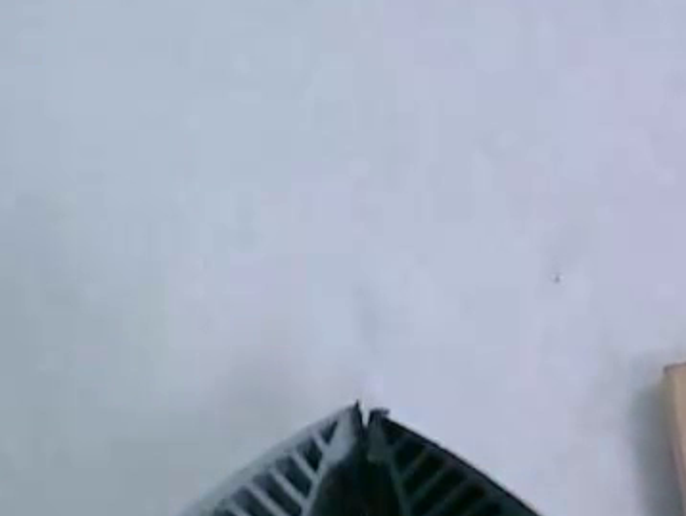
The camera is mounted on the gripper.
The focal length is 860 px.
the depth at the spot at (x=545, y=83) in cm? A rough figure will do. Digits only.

17

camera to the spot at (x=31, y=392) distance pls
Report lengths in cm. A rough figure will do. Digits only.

18

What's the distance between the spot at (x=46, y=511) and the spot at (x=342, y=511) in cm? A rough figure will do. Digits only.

8

